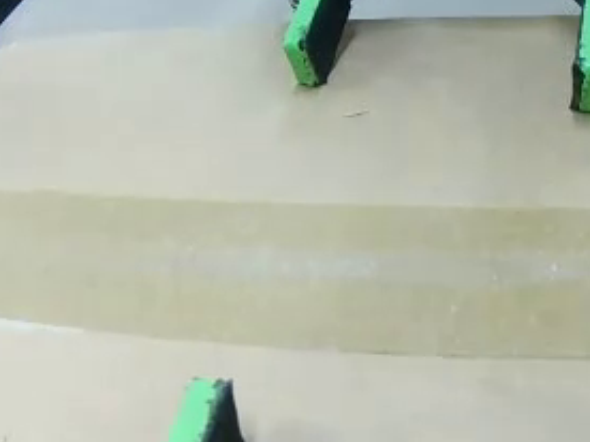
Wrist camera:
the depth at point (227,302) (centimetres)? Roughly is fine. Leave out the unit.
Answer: 20
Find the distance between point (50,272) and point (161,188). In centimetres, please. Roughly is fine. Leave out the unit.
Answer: 4
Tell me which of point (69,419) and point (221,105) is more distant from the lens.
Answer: point (221,105)
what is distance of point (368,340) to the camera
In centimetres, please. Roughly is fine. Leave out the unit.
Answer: 16
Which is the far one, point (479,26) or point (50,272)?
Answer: point (479,26)
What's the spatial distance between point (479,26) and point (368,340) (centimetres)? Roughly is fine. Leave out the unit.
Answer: 15
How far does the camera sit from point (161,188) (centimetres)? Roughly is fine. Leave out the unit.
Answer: 23
